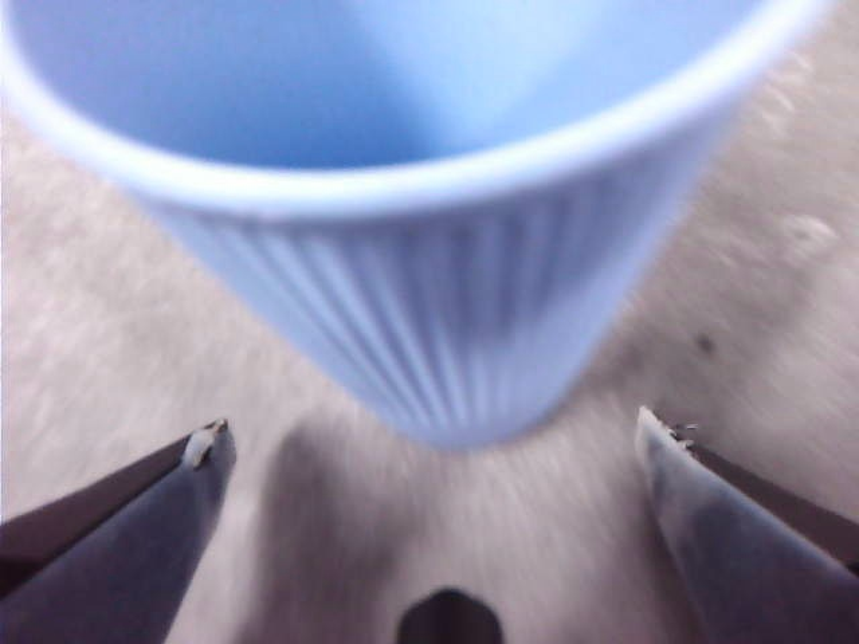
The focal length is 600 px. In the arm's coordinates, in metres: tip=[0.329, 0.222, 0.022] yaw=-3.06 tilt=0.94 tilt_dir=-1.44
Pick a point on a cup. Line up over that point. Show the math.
Cup: pixel (430, 254)
Where the gripper would land: (439, 437)
Offset right in the image ≈ 0.003 m
Offset up in the image ≈ -0.020 m, after correcting for the viewing angle (in raw pixels, the point is above the landing spot)
Image right, in the arm's axes = (cos(yaw), sin(yaw)) = (cos(-3.06), sin(-3.06)) = (-0.997, -0.082)
Image up, in the arm's axes = (-sin(yaw), cos(yaw)) = (0.082, -0.997)
Move = offset right × image right + offset up × image up = 0.003 × (-0.997, -0.082) + (-0.020) × (0.082, -0.997) = (-0.005, 0.020) m
New position = tip + move = (0.329, 0.222) + (-0.005, 0.020) = (0.324, 0.242) m
Distance to move = √((-0.005)² + 0.020²) = 0.021 m
Lined up before the move (within 0.02 m)? 0.021 ≥ 0.02, so no
